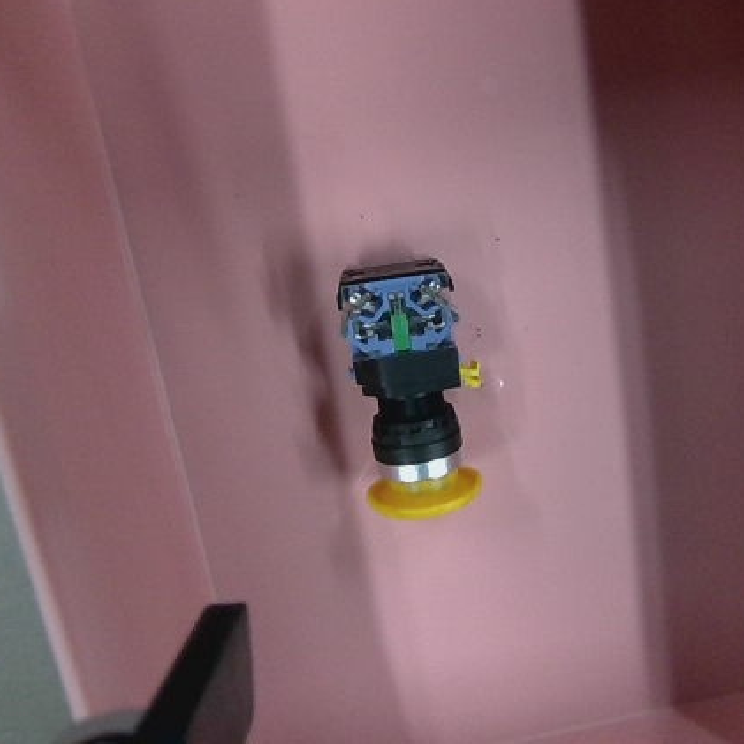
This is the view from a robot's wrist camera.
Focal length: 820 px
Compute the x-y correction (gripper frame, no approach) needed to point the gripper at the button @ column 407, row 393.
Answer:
2.1 cm to the left, then 2.7 cm up
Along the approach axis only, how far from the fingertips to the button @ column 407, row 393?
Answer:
9.4 cm
